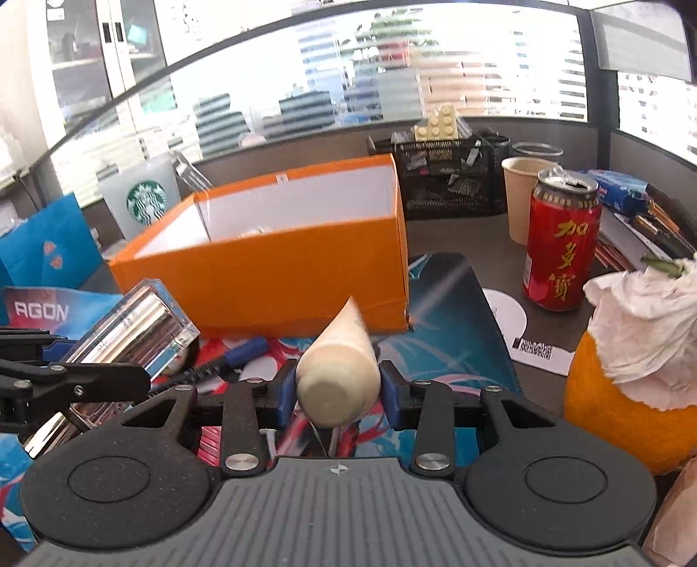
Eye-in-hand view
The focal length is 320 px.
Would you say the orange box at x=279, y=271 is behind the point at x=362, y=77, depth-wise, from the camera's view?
No
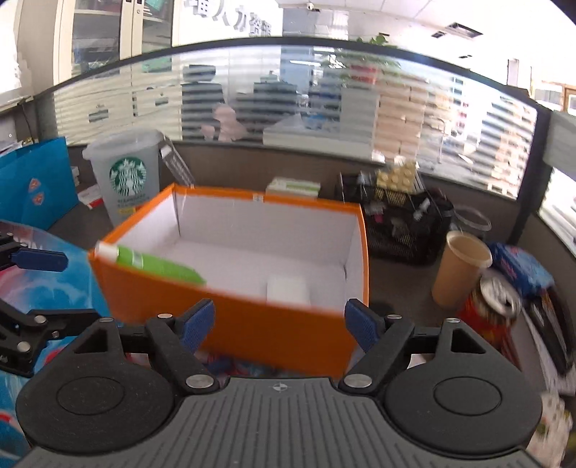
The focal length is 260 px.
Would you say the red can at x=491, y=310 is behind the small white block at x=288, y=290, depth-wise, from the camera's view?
No
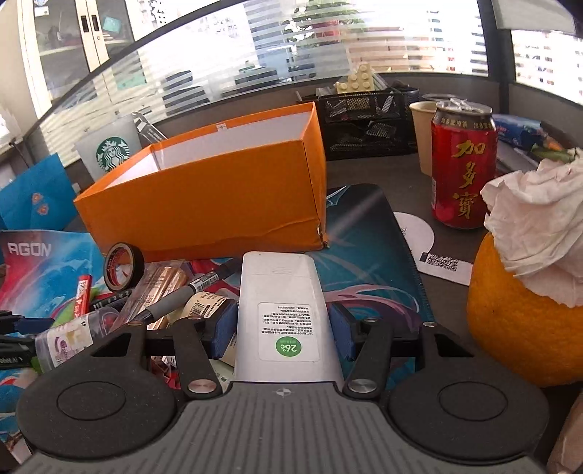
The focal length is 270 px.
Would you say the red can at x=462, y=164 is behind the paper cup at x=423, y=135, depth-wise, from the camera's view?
No
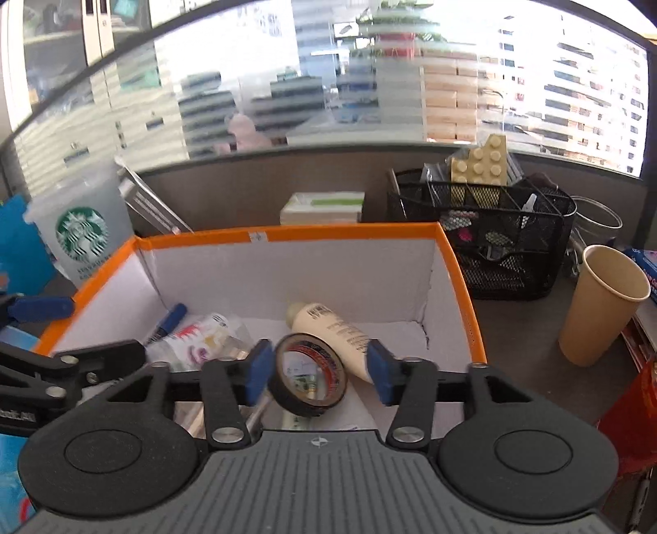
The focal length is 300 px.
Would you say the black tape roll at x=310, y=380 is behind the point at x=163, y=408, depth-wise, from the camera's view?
Yes
